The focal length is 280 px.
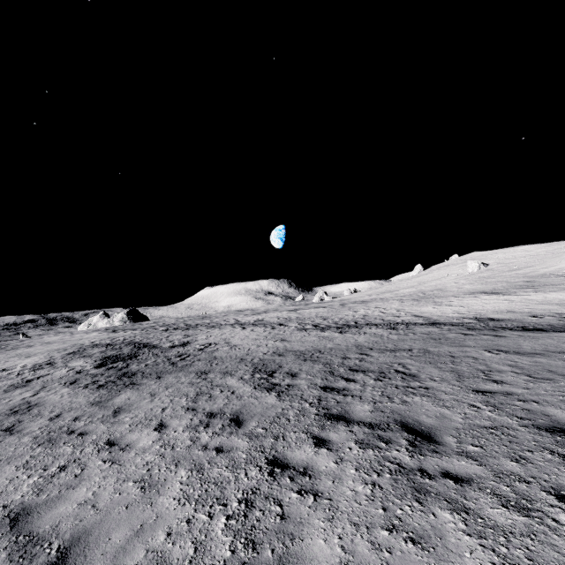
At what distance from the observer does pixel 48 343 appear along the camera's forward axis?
38031 mm

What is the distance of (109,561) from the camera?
11.0 feet

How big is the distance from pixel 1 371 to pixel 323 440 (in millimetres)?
23257

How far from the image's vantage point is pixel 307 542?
3.35 meters

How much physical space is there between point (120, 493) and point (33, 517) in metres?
1.15

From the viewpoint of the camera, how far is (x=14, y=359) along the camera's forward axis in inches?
944

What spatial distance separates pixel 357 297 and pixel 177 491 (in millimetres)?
68318

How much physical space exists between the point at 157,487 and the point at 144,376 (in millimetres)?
9340

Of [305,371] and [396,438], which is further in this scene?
[305,371]

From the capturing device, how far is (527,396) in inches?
268

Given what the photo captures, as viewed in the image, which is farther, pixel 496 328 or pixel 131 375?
pixel 496 328

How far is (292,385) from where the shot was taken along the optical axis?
9477 mm

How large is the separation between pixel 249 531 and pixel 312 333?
62.7 feet

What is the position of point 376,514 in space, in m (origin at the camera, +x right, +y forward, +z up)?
(1.22, 3.68, -3.02)

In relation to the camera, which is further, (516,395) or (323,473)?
(516,395)

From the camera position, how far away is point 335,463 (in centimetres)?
488

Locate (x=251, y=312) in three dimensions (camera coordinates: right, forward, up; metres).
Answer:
(-8.57, 77.25, -8.09)

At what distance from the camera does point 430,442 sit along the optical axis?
522 centimetres

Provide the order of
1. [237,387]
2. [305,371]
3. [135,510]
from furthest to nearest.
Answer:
[305,371]
[237,387]
[135,510]

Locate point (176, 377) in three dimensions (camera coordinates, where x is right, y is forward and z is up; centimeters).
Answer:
(-458, 1217, -409)

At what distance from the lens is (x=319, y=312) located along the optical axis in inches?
1735

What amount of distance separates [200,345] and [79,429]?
14.2 metres

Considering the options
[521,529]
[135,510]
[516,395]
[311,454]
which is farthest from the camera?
[516,395]
